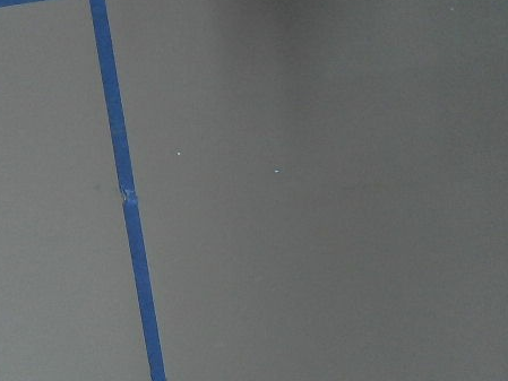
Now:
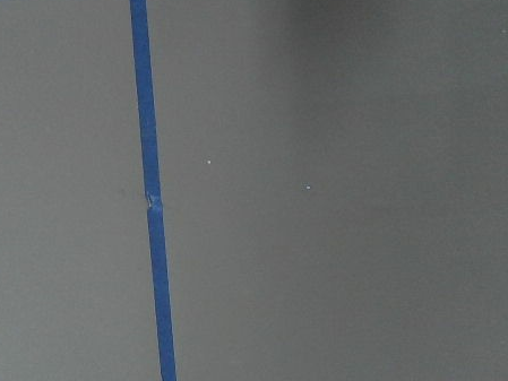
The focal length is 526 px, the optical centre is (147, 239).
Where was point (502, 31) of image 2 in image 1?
[449, 9]
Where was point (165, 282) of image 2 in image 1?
[144, 272]
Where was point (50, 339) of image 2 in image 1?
[37, 335]
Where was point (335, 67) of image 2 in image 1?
[291, 55]
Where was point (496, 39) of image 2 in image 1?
[443, 17]
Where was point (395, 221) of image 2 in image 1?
[361, 198]
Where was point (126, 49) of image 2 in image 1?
[90, 51]
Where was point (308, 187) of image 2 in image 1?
[275, 171]
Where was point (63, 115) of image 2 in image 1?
[35, 119]
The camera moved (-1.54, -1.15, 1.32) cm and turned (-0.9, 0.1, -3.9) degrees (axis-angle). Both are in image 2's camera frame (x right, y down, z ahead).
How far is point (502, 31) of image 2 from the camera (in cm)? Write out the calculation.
In image 1: (449, 9)
Lens distortion: small
Without the rotation = (449, 9) rotated by (0.9, -0.1, 3.9) degrees = (465, 21)
Disparity in x = 465 − 502 = -37 px
Pixels from centre = 465 − 147 = 318 px
Depth = (focal length × move right − pixels from centre × move ahead) / disparity = (526 × (-1.54) − 318 × 1.32) / (-37) = (-810.04 − 419.76) / (-37) = -1229.8 / (-37) = 33.2 cm
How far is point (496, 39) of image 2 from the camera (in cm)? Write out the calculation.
In image 1: (443, 17)
Lens distortion: small
Without the rotation = (443, 17) rotated by (0.9, -0.1, 3.9) degrees = (458, 28)
Disparity in x = 458 − 496 = -38 px
Pixels from centre = 458 − 147 = 311 px
Depth = (focal length × move right − pixels from centre × move ahead) / disparity = (526 × (-1.54) − 311 × 1.32) / (-38) = (-810.04 − 410.52) / (-38) = -1220.56 / (-38) = 32.1 cm
